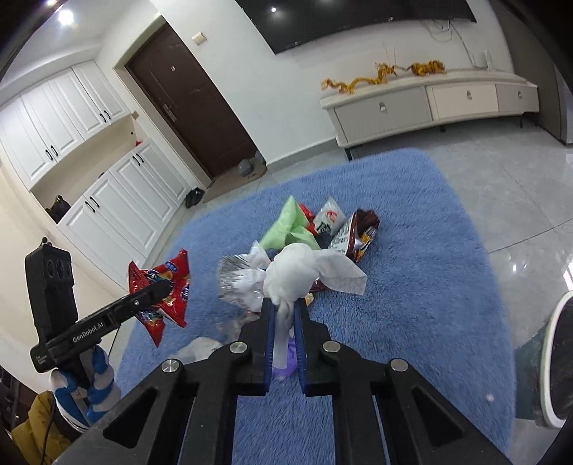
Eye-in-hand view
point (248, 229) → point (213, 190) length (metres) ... 2.03
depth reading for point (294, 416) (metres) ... 0.15
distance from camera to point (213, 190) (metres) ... 2.19
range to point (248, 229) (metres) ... 0.37
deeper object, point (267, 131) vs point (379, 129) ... point (267, 131)
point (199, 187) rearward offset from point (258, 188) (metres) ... 0.68
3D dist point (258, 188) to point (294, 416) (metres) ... 1.64
